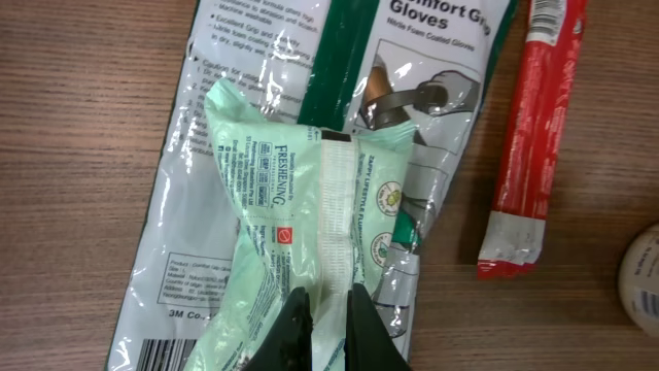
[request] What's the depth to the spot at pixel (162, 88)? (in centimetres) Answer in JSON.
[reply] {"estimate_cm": 15.3}
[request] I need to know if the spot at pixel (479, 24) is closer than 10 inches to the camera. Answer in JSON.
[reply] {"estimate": true}
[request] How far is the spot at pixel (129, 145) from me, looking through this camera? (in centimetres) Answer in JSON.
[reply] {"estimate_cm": 15.2}
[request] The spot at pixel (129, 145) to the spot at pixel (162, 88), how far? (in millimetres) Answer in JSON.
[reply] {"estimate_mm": 30}
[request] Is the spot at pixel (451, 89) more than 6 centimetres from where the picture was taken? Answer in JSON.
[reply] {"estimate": true}
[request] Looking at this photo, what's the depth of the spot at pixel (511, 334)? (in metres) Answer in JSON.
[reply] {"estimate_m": 0.178}
